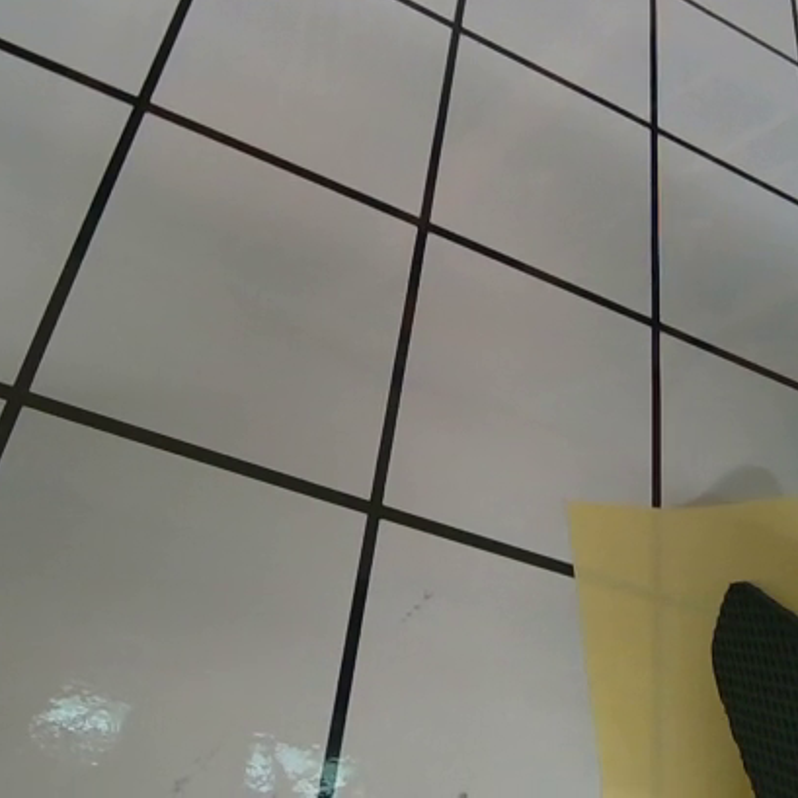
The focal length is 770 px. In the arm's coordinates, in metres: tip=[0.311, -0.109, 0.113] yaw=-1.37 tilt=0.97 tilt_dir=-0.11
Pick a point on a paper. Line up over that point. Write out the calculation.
Paper: at (689, 549)
Going straight down, the gripper lands at: (160, 654)
Offset right in the picture ≈ 0.171 m
Offset up in the picture ≈ 0.036 m
Picture right, in the arm's axes = (cos(yaw), sin(yaw)) = (cos(-1.37), sin(-1.37)) = (0.199, -0.980)
Picture up, in the arm's axes = (-sin(yaw), cos(yaw)) = (0.980, 0.199)
Move = offset right × picture right + offset up × picture up = 0.171 × (0.199, -0.980) + 0.036 × (0.980, 0.199) = (0.069, -0.160) m
Target = tip + move = (0.311, -0.109) + (0.069, -0.160) = (0.380, -0.269) m
Distance to move = √(0.069² + (-0.160)²) = 0.174 m
Lined up before the move (within 0.02 m)? 0.174 ≥ 0.02, so no
